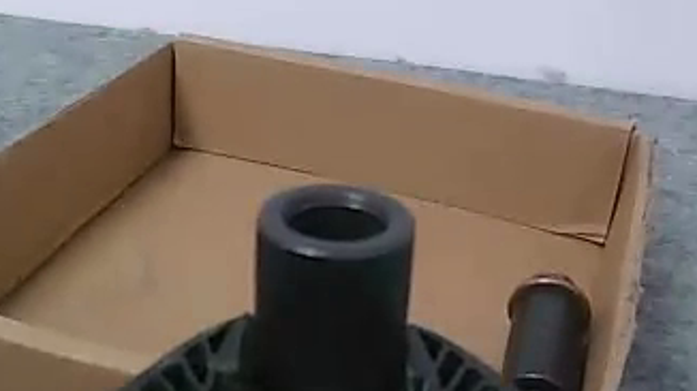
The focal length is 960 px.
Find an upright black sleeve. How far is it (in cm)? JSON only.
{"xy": [332, 278], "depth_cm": 10.3}
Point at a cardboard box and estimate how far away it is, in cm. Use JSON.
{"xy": [3, 199], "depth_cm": 24.2}
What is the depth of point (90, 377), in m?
0.18
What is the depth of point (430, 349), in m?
0.12
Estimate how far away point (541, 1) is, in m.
0.41
